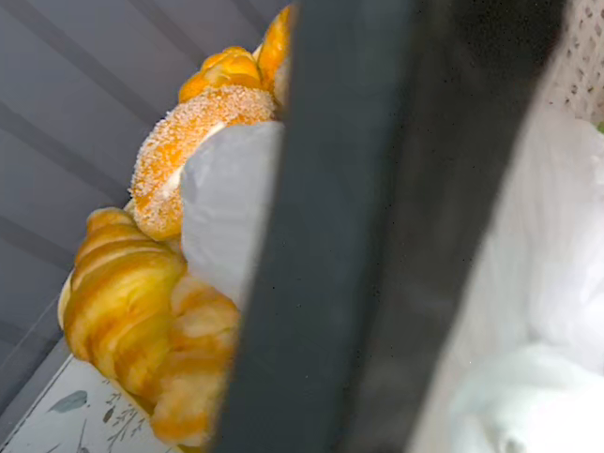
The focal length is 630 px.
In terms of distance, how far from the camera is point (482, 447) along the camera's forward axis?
3.62 inches

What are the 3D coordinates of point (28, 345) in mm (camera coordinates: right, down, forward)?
(-186, 77, 575)

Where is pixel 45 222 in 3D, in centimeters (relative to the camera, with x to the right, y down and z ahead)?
(-17.1, -0.7, 54.4)

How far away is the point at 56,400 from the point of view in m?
0.528

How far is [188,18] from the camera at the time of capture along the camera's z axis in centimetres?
54.4

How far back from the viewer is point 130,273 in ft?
1.546

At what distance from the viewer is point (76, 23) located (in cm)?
49.8

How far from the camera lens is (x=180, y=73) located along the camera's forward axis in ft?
1.836

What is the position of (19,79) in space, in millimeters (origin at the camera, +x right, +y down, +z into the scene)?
(-175, -95, 493)

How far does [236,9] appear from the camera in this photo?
1.855 feet

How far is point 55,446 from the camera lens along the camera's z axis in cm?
50.9

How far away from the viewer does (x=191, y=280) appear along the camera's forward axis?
17.55 inches
